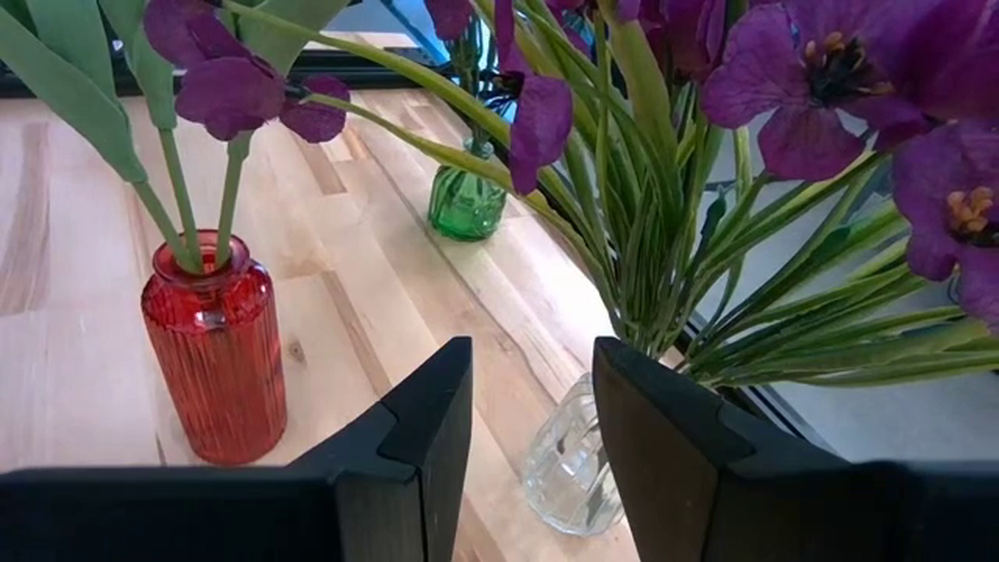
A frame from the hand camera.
Tell me the sideways offset of the green stem near <167, 141> relative to the end effector. Measure in cm. No need to be exact. -> Left: 13cm
how much to nudge the hand left or right for the red vase near <209, 313>
Measure in cm. No need to be exact. -> Left: 13cm
In order to align with the green vase near <465, 195>, should the arm translate left or right? -> Left
In the camera's picture, would you move the gripper up or down to point at the green stem near <167, 141>? -> Up
From the tips of the fingers, how far forward along the approach axis is the red vase near <209, 313>? Measure in cm. No need to be exact. -> 10cm
How much further along its pointing direction must the tool tip go to reach the level of the green vase near <465, 195>? Measure in cm. No need to be exact. -> 34cm
